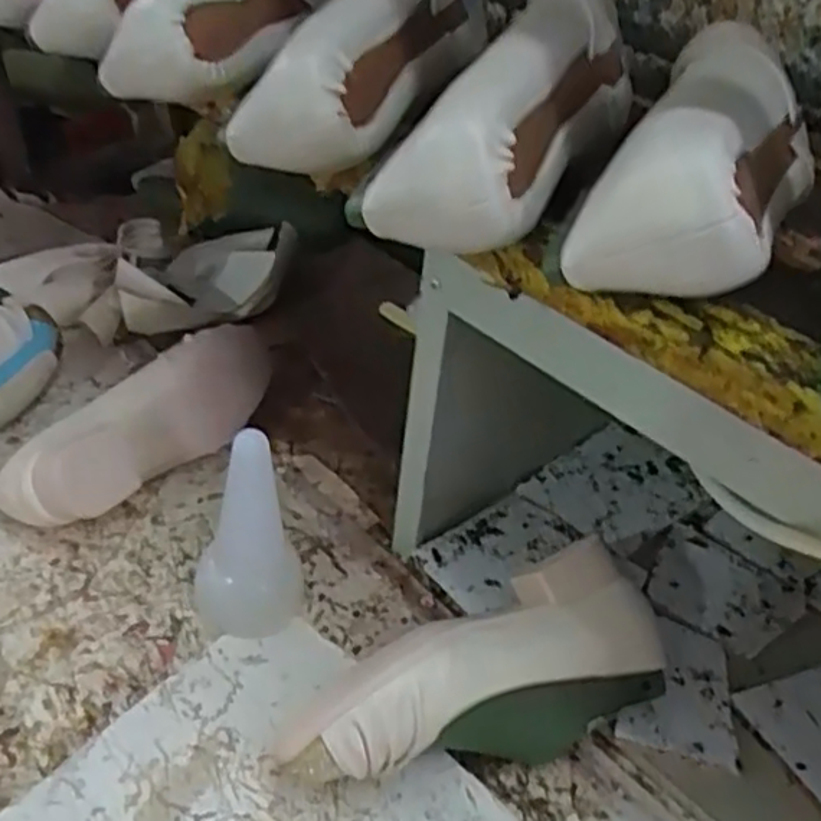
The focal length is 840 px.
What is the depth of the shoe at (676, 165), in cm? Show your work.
Edge pixels: (753, 27), (581, 290)
Real span parallel to the image plane ~ 12.1 cm
Span in the image = sqrt((753 - 581)**2 + (290 - 27)**2) = 314 px
Distance from the camera = focal length * real span / span in the image = 840 * 12.1 / 314 = 32.4 cm
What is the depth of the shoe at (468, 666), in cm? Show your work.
Edge pixels: (301, 777), (642, 594)
Real span parallel to the image plane ~ 21.8 cm
Span in the image = sqrt((642 - 301)**2 + (777 - 594)**2) = 387 px
Distance from the camera = focal length * real span / span in the image = 840 * 21.8 / 387 = 47.3 cm
